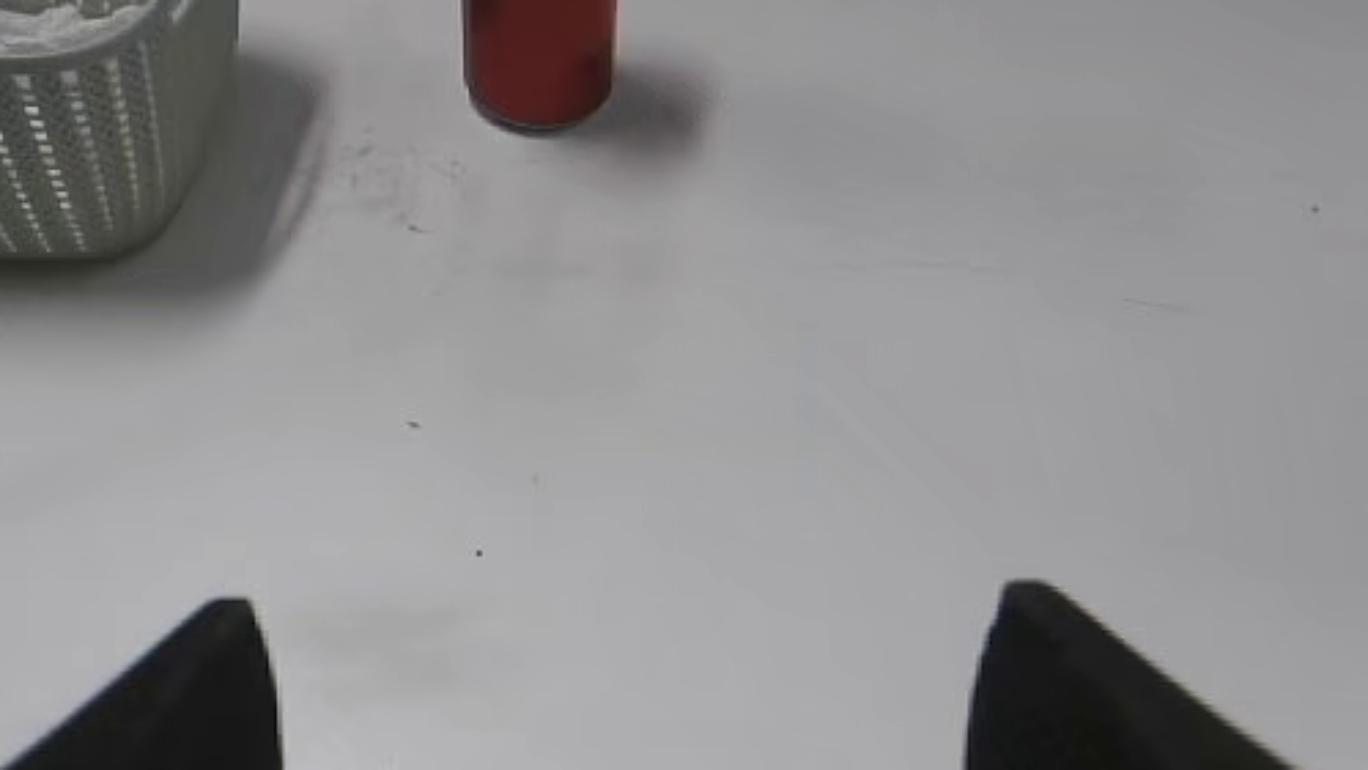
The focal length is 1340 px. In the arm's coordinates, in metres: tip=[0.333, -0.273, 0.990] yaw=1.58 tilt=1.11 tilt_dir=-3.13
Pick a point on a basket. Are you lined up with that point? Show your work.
Basket: pixel (12, 171)
Going straight down, the gripper lands: below the picture
Gap right in the picture ~ -0.169 m
Gap up in the picture ~ 0.240 m
Picture right, in the arm's axes = (cos(yaw), sin(yaw)) = (cos(1.58), sin(1.58)) = (-0.009, 1.000)
Picture up, in the arm's axes = (-sin(yaw), cos(yaw)) = (-1.000, -0.009)
Move = gap right * picture right + gap up * picture up = -0.169 * (-0.009, 1.000) + 0.240 * (-1.000, -0.009) = (-0.238, -0.171) m
New position = tip + move = (0.333, -0.273) + (-0.238, -0.171) = (0.095, -0.444) m
Length of the move = sqrt((-0.238)**2 + (-0.171)**2) = 0.293 m
Lined up (within 0.02 m)? 0.293 >= 0.02, so no
